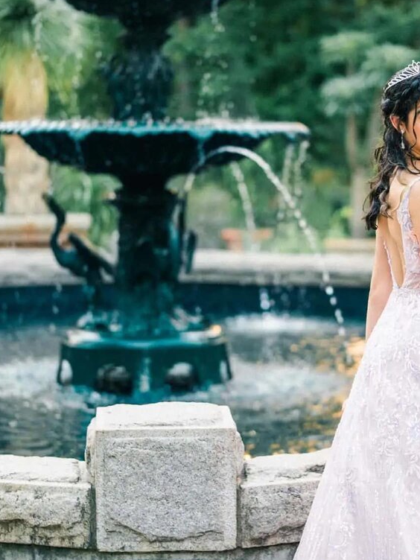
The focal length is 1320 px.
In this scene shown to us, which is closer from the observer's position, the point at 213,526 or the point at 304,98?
the point at 213,526

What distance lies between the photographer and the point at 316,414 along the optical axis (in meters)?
7.04

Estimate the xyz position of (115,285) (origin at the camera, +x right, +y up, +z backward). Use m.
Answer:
(-0.57, -0.03, -8.01)

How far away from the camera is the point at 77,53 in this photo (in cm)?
1632

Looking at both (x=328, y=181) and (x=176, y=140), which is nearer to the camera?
(x=176, y=140)

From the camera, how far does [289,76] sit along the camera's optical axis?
21809mm

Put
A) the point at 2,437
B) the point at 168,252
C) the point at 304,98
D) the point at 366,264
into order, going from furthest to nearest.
the point at 304,98 > the point at 366,264 > the point at 168,252 > the point at 2,437

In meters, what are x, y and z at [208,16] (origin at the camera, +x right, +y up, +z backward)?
(-0.04, 4.23, -21.02)

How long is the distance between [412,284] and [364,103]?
1392cm

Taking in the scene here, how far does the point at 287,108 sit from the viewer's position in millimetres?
21383

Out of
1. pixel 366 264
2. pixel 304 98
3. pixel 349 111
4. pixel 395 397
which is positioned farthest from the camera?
pixel 304 98

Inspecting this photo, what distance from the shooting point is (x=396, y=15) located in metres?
18.4

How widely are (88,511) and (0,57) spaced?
12.8m

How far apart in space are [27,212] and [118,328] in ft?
27.4

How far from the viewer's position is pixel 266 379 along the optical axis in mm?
8007

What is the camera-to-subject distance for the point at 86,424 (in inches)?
270

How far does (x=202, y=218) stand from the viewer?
18.1 m

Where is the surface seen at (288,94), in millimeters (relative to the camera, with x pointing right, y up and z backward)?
(1279, 3029, -21335)

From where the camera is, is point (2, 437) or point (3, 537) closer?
point (3, 537)

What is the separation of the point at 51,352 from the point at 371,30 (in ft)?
36.5

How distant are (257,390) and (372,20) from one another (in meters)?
12.0

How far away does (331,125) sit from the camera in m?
22.5

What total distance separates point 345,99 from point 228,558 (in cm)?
1374
